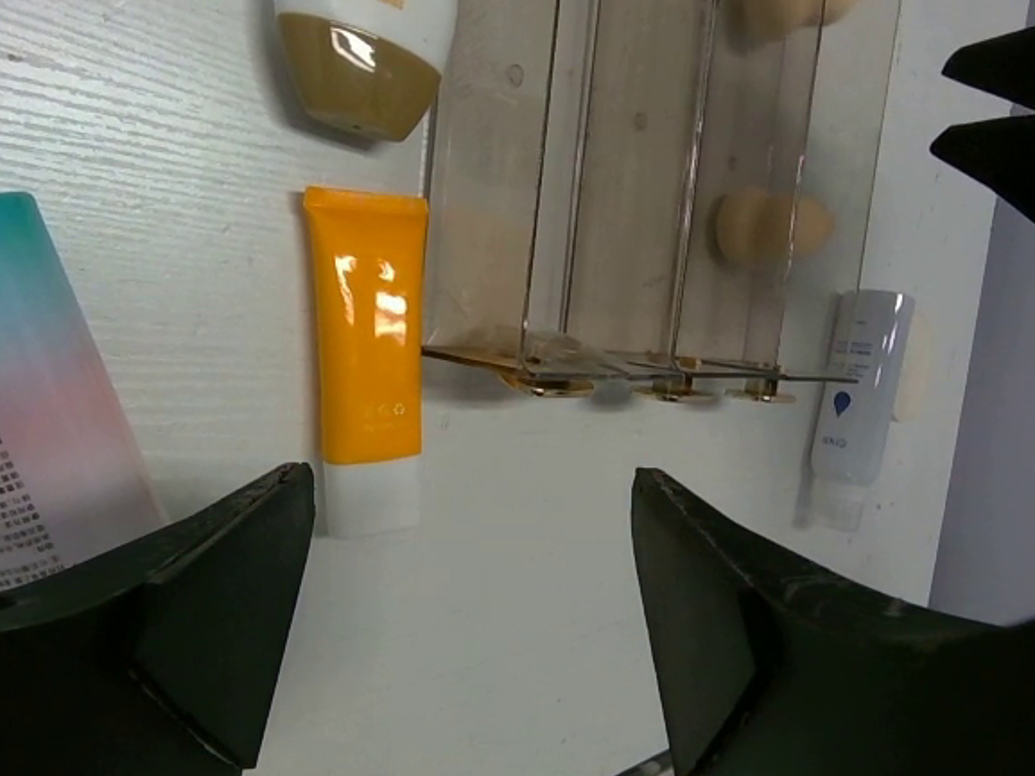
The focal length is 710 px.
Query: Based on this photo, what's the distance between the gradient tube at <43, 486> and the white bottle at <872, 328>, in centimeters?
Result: About 47.0 cm.
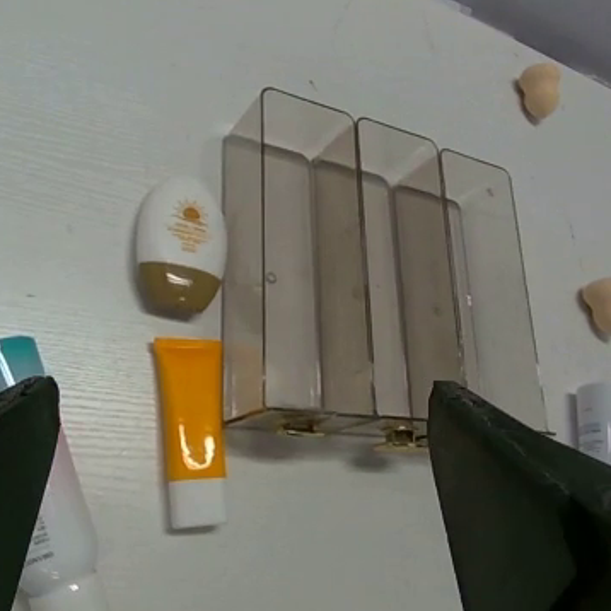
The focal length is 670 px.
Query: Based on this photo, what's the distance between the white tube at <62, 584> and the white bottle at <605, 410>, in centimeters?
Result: About 46.5 cm.
